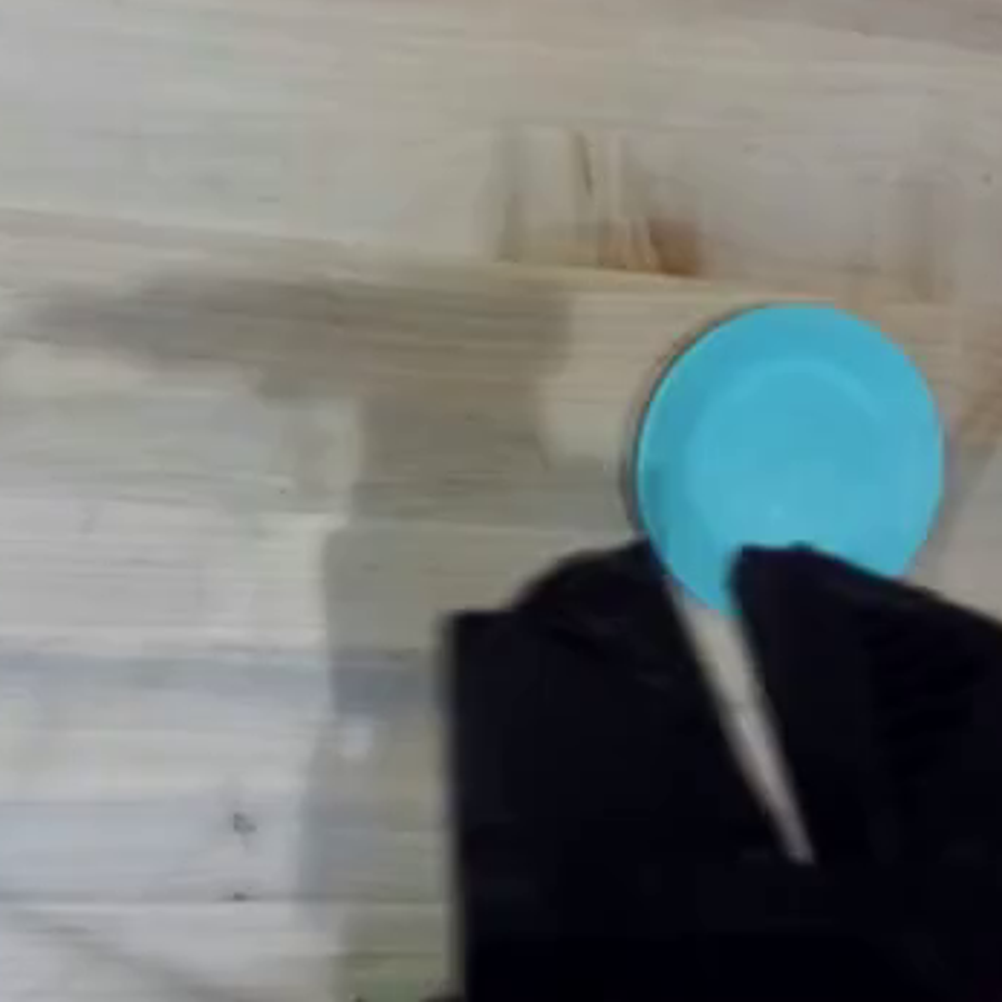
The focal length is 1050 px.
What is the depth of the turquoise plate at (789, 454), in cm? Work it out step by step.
Real size: about 11.6 cm
Opposite edges: (631, 479), (940, 420)
Size in the image = sqrt((940 - 631)^2 + (479 - 420)^2) = 315 px
Distance from the camera = focal length * real size / size in the image = 1050 * 11.6 / 315 = 38.7 cm
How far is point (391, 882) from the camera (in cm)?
37.2
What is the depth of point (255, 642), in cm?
35.7
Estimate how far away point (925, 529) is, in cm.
38.4
